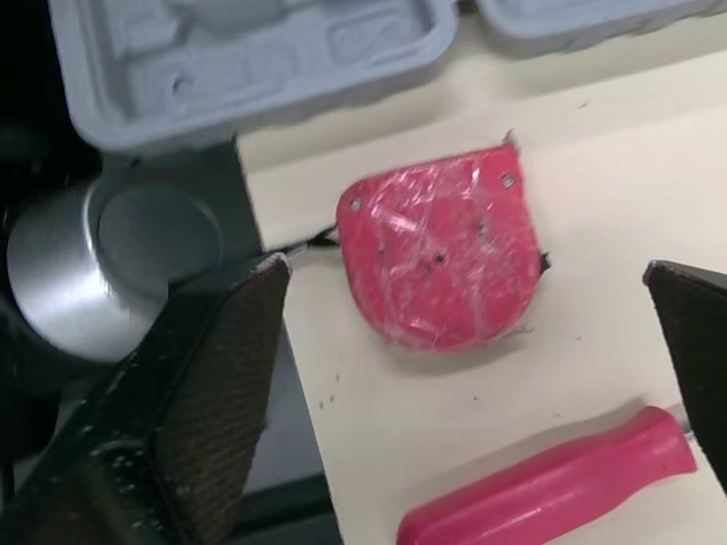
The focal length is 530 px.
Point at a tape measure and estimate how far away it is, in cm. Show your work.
Pixel: (438, 246)
Endpoints: (347, 280), (535, 230)
Size in pixels = √((535 - 347)² + (280 - 230)²) = 195 px
Real size ≈ 5.5 cm
Depth = focal length · real size / size in pixels = 530 · 5.5 / 195 = 14.9 cm
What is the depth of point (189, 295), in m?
0.072
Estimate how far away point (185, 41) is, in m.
0.165
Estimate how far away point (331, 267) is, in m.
0.164
